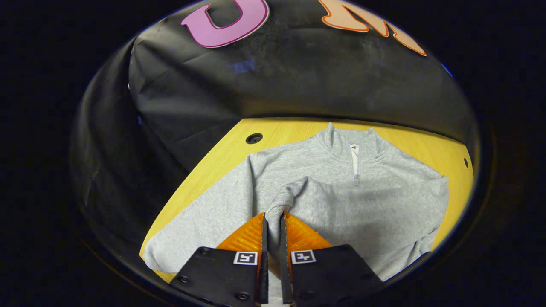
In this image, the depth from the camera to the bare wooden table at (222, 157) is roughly 36.5 centimetres.
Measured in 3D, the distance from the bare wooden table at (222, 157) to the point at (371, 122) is 47.8 centimetres.
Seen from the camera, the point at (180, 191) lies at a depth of 28.8 centimetres.
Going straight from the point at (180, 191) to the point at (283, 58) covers 47.3 centimetres.
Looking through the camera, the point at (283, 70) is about 29.6 centimetres away.
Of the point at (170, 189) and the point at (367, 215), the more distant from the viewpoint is the point at (170, 189).
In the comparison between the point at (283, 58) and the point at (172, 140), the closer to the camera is the point at (283, 58).
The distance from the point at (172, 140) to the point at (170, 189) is 37.9 centimetres.
